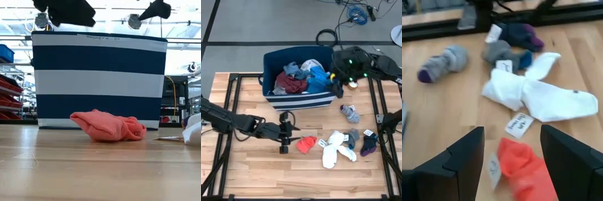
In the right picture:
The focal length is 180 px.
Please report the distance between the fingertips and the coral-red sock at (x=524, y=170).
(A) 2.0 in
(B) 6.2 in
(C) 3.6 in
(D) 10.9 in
(B)
